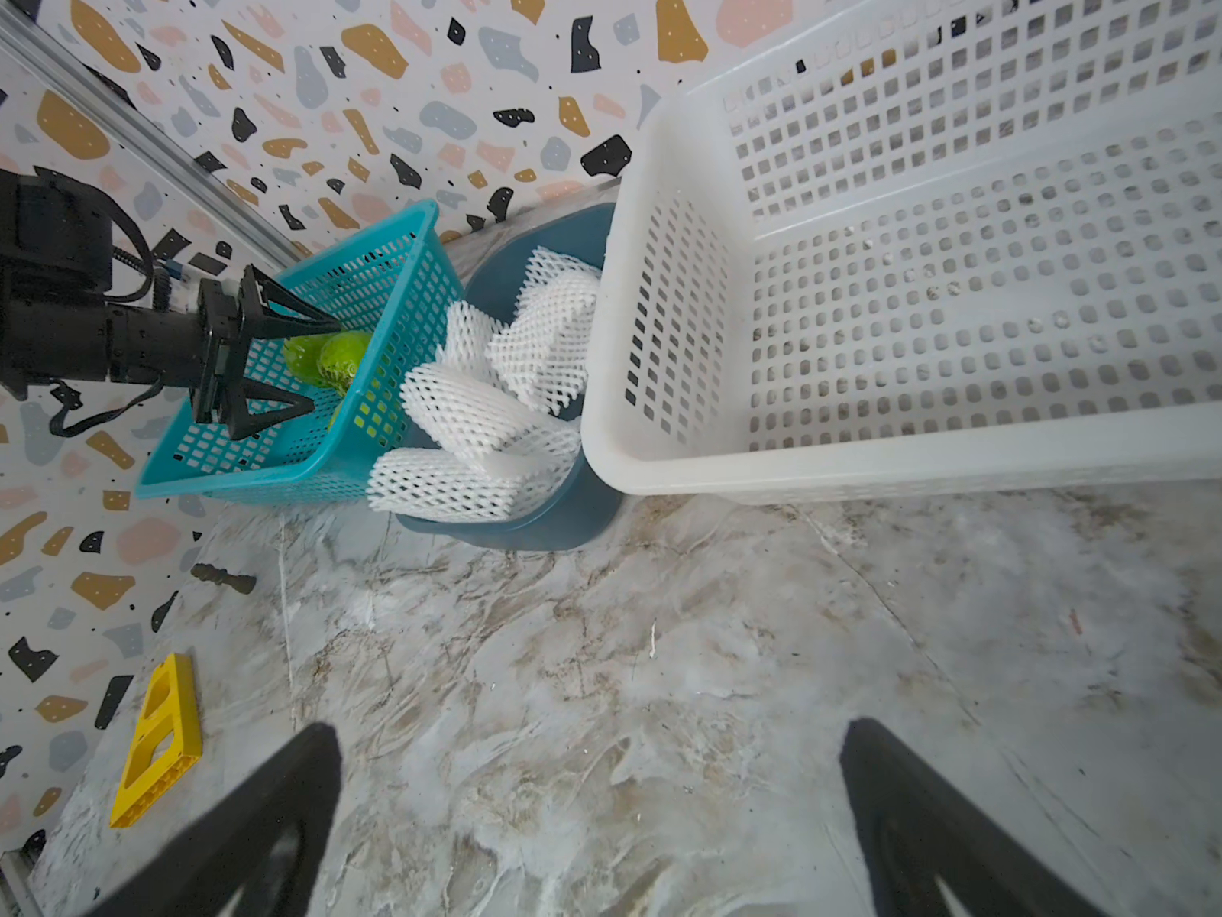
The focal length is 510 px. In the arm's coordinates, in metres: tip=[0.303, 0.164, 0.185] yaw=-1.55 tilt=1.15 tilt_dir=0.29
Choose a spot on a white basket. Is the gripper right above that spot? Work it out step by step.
White basket: at (972, 224)
Spot straight below the gripper: (800, 804)
Offset right in the picture ≈ 0.150 m
Offset up in the picture ≈ 0.251 m
Picture right, in the arm's axes = (cos(yaw), sin(yaw)) = (cos(-1.55), sin(-1.55)) = (0.021, -1.000)
Picture up, in the arm's axes = (-sin(yaw), cos(yaw)) = (1.000, 0.021)
Move = offset right * picture right + offset up * picture up = 0.150 * (0.021, -1.000) + 0.251 * (1.000, 0.021) = (0.254, -0.145) m
Goal = tip + move = (0.303, 0.164) + (0.254, -0.145) = (0.557, 0.019) m
Length of the move = sqrt(0.254^2 + (-0.145)^2) = 0.292 m
Lined up (within 0.02 m)? 0.292 >= 0.02, so no
